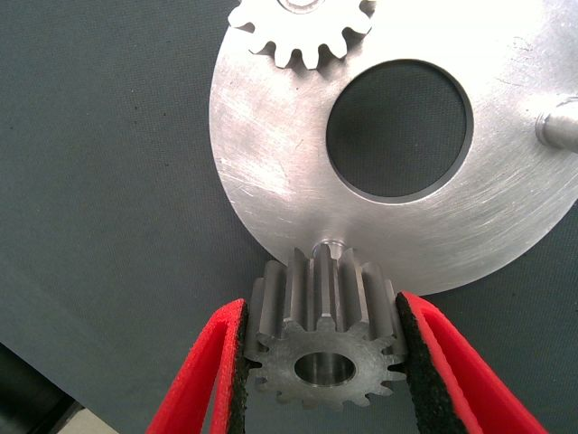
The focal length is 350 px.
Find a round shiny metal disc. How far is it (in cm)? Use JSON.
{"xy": [436, 239], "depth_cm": 14.0}
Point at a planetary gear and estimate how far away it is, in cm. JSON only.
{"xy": [295, 24], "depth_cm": 9.1}
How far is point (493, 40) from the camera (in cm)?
10.9
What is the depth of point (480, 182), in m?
0.129
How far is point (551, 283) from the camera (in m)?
0.148
